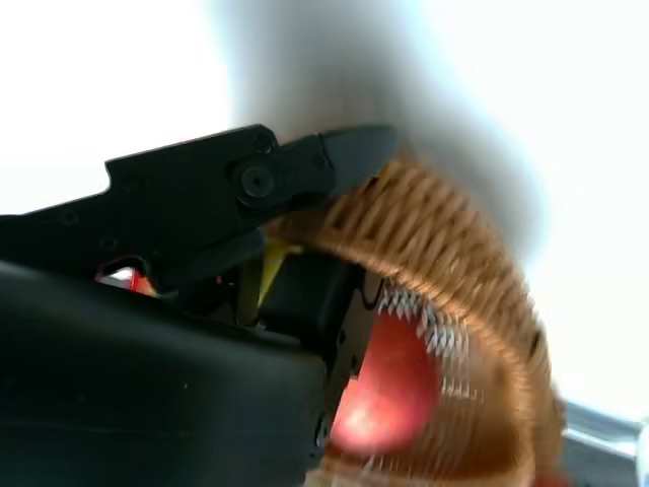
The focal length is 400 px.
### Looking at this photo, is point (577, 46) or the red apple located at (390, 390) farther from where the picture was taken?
red apple located at (390, 390)

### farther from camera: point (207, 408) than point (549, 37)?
No.

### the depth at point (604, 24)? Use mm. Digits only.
126

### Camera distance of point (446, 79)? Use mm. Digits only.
152

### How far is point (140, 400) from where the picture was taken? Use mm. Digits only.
60

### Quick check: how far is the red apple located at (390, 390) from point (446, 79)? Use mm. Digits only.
148

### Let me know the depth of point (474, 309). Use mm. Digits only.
130

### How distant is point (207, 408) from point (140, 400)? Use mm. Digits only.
11

